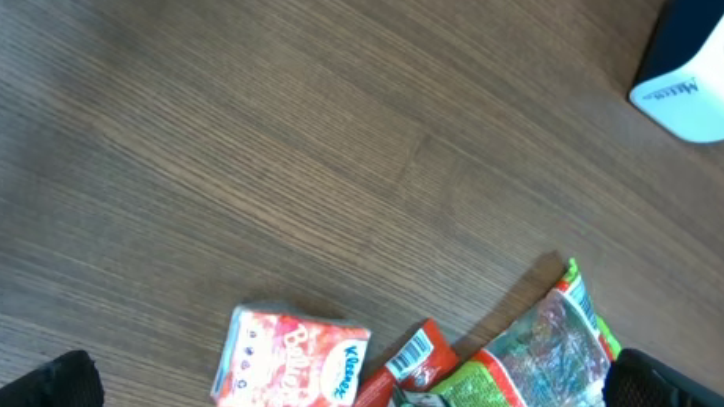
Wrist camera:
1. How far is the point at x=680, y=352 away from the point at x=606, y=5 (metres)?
The distance is about 0.28 metres.
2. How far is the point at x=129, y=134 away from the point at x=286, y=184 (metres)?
The distance is about 0.09 metres.
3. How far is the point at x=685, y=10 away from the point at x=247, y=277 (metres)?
The distance is about 0.35 metres.
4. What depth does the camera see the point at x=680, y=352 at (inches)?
16 inches from the camera.
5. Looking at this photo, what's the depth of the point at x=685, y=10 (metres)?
Somewhere near 0.36 metres.
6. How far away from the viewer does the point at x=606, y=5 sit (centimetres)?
It's roughly 38 centimetres from the lens.
